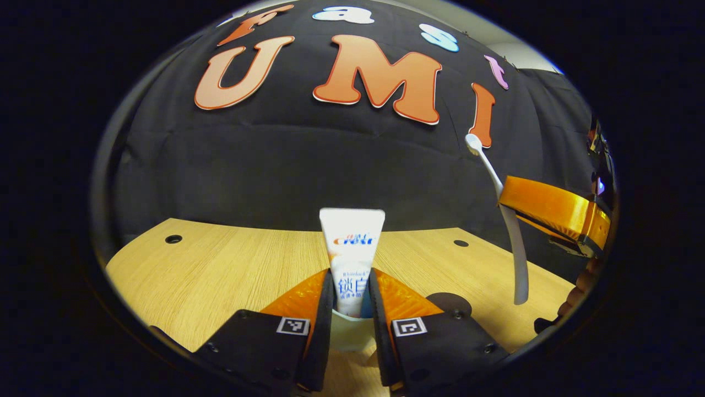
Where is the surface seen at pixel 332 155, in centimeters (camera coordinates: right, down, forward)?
(-5.0, -14.3, 45.4)

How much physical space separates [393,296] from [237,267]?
34.6 cm

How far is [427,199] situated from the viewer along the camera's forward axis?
57.5cm

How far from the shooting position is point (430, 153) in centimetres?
51.3

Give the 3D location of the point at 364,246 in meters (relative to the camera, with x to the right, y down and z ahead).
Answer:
(0.008, 0.032, 0.111)

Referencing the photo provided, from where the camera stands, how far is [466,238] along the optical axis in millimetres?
576

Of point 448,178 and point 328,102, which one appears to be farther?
point 448,178

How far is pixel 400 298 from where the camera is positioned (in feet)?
0.308

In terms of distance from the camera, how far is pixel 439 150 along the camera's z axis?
1.686 ft

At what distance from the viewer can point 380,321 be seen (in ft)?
0.236

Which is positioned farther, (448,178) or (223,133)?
(448,178)

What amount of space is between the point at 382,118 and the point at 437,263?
475 mm

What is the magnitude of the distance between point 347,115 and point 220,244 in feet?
1.688

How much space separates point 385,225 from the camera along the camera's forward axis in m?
0.582

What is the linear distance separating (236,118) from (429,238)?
73.8 centimetres

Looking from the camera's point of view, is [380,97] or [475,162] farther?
[475,162]

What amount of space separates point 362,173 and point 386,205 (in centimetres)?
14.7

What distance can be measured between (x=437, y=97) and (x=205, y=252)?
851 mm

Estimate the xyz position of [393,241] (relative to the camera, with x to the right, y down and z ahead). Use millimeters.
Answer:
(128, 135, 519)

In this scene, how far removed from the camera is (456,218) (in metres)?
0.657

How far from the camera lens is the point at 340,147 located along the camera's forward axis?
44.9cm
